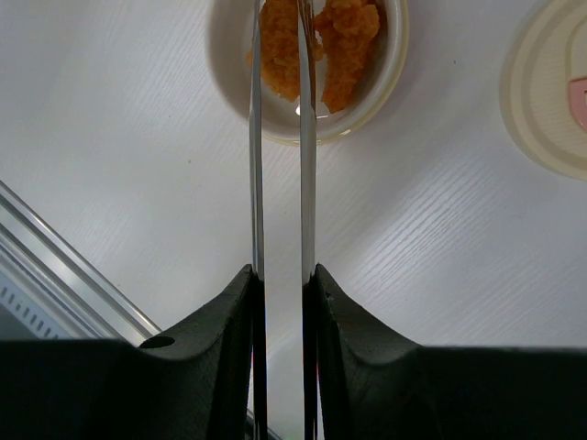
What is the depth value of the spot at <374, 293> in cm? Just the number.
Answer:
27.9
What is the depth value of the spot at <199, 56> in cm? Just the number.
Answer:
26.4
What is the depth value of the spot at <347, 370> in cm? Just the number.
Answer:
6.1
